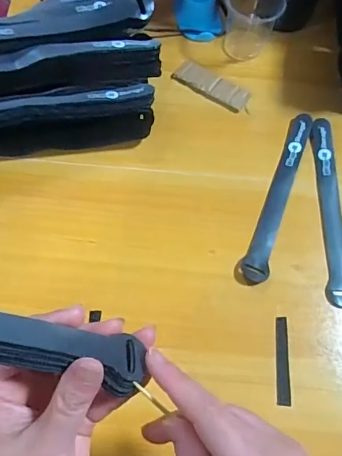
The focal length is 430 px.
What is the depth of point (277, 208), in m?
0.422
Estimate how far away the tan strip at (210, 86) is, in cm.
49.3
